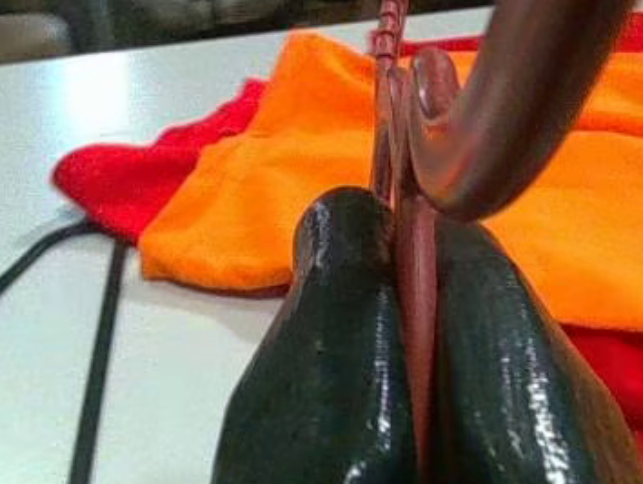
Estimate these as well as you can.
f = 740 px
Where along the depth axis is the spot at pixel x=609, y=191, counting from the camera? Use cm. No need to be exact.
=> About 30 centimetres from the camera.
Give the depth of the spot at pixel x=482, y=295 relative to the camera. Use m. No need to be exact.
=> 0.07 metres, roughly.
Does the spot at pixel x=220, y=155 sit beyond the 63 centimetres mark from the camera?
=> no
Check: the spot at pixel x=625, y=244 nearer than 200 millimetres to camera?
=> no
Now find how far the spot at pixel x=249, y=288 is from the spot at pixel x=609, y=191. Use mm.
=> It comes to 152 millimetres.
